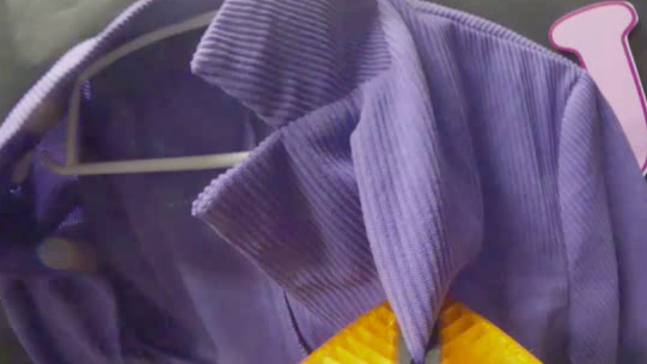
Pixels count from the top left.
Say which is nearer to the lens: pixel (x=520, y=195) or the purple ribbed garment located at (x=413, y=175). The purple ribbed garment located at (x=413, y=175)
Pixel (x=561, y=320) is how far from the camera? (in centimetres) About 13.7 cm
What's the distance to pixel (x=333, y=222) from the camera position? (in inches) About 5.2 in
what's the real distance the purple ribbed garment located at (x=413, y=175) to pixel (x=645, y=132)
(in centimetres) About 42.0 cm
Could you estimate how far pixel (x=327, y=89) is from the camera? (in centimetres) About 12.8 cm
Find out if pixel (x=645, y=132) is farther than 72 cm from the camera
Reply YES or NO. NO
